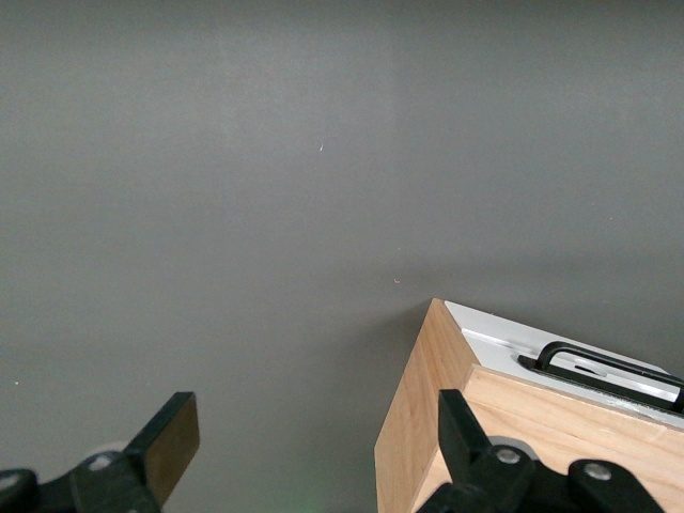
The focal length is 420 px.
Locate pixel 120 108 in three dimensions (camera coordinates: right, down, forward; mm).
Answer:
(-294, -199, 536)

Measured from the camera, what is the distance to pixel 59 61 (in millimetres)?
525

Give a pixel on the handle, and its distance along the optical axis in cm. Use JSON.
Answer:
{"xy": [613, 360], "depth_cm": 42.4}

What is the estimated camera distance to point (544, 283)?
57.1cm

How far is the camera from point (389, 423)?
0.59 m

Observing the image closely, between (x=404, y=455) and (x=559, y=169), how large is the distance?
40.9cm

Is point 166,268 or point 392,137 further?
point 166,268

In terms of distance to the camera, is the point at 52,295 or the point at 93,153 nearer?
the point at 93,153

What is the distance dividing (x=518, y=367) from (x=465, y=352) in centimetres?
5.8

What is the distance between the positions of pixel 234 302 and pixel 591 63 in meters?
0.56

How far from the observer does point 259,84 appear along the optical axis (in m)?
0.52

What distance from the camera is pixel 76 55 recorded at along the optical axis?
0.52 m

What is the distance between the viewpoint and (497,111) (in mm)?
523

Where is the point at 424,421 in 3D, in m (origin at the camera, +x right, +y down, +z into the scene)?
(0.087, 0.175, 0.450)

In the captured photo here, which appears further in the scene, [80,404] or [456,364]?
[80,404]

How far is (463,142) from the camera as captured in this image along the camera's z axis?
0.53m

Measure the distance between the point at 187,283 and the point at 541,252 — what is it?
49.4 centimetres

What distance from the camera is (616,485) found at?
0.09m
